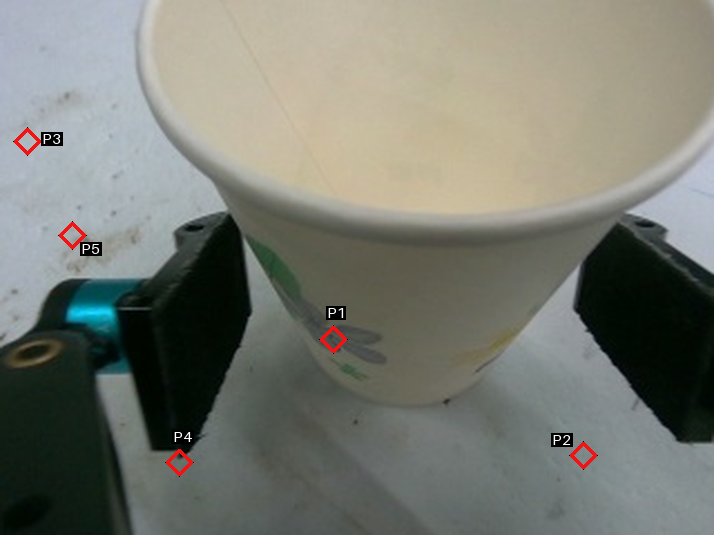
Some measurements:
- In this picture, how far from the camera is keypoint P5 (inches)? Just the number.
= 5.6
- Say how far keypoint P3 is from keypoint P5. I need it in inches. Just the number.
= 2.0
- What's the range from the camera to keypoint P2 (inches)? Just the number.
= 4.1
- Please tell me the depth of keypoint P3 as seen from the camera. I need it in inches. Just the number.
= 6.6
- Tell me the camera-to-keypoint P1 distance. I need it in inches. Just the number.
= 3.0
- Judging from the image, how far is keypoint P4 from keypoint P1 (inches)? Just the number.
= 2.2
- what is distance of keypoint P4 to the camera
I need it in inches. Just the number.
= 4.2
